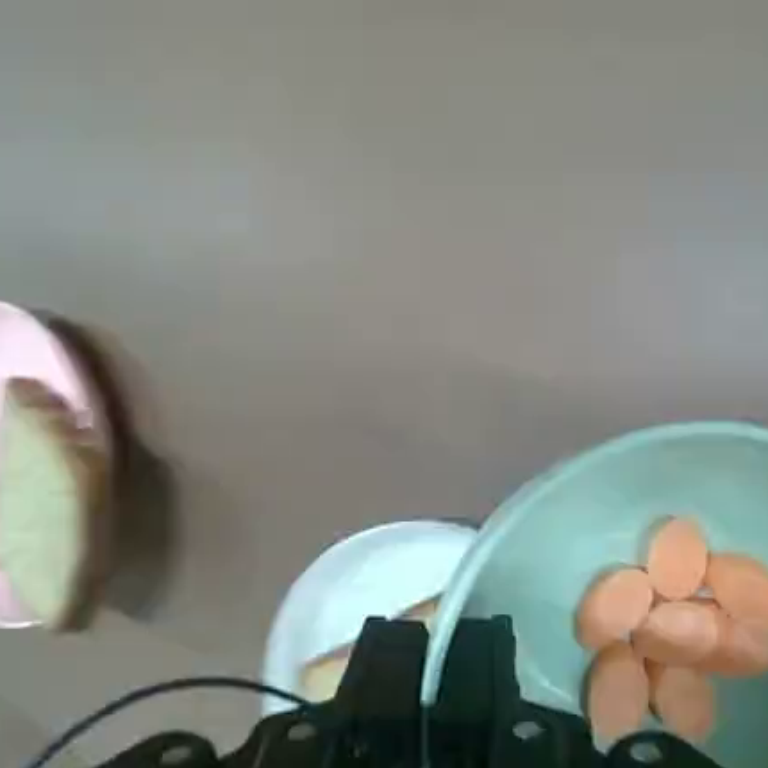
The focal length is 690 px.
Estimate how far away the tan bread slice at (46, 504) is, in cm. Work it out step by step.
Physical span ≈ 12.0 cm
Endpoints: (34, 612), (58, 398)
Span in the image = √((58 − 34)² + (612 − 398)²) = 215 px
Distance from the camera = focal length × physical span / span in the image = 690 × 12.0 / 215 = 38.5 cm
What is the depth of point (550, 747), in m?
0.10
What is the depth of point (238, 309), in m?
0.35
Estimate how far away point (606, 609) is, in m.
0.18
